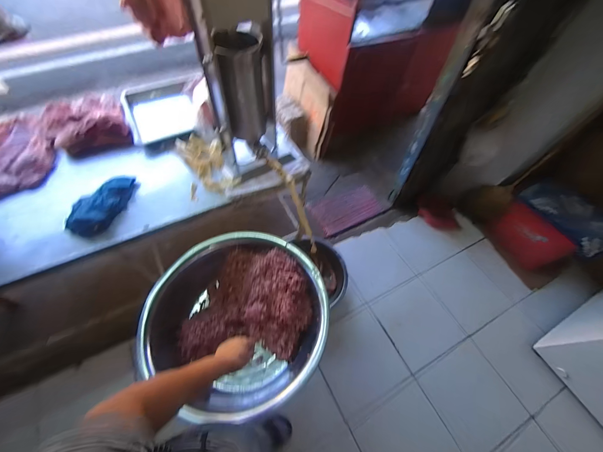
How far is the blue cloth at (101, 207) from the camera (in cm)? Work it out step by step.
Opposite edges: (127, 176), (74, 234)
Physical size ~ 28.1 cm
Size in pixels = sqrt((127 - 74)**2 + (234 - 176)**2) = 79 px
Focal length ~ 260 px
Depth = focal length * physical size / size in pixels = 260 * 28.1 / 79 = 92.5 cm
